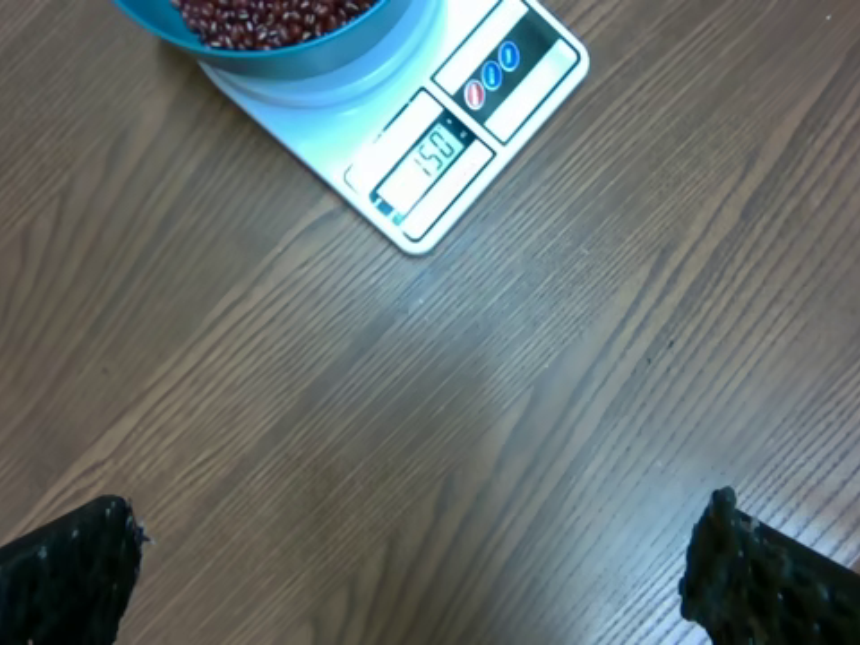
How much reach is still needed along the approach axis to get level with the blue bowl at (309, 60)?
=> 8.6 in
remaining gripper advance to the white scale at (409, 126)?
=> 10.4 in
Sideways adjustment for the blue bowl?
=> 2.0 in to the left
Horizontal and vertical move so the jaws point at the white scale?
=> 0.3 in to the left, then 1.1 in up
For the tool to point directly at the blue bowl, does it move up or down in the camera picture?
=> up
